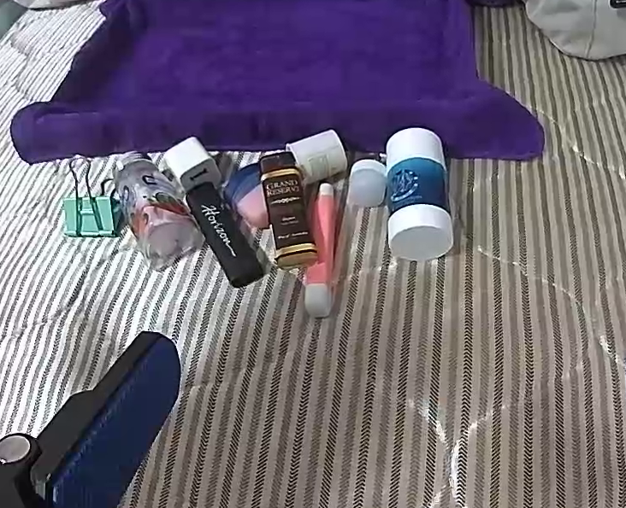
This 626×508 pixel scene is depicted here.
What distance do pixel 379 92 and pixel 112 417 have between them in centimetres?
33.7

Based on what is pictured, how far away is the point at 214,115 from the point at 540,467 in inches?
11.40

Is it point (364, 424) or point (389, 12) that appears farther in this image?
point (389, 12)

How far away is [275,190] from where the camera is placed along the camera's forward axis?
30.8 centimetres

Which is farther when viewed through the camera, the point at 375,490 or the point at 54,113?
the point at 54,113

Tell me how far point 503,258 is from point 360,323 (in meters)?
0.092

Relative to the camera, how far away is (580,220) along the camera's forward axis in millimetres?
297

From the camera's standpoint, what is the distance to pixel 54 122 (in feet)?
1.192

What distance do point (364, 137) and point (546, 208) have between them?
127 mm

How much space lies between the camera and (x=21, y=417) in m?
0.274

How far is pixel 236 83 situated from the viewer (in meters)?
0.407

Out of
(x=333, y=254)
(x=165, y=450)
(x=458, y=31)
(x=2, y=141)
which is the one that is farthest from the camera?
(x=2, y=141)

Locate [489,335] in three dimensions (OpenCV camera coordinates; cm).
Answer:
(9.2, 4.5, 26.5)

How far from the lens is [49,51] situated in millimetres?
500

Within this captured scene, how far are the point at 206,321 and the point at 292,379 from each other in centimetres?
6.2

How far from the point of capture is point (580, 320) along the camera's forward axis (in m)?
0.262

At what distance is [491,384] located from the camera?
0.251 m

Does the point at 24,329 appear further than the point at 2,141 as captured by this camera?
No

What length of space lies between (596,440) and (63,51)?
580 mm

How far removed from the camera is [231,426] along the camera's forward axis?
0.260 m

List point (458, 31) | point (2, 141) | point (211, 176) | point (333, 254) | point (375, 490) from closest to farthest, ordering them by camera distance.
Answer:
1. point (375, 490)
2. point (333, 254)
3. point (211, 176)
4. point (458, 31)
5. point (2, 141)

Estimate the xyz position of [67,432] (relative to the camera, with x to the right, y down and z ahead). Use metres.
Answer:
(-0.043, 0.031, 0.081)

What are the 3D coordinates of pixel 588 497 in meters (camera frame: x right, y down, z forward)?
(0.126, 0.123, 0.210)
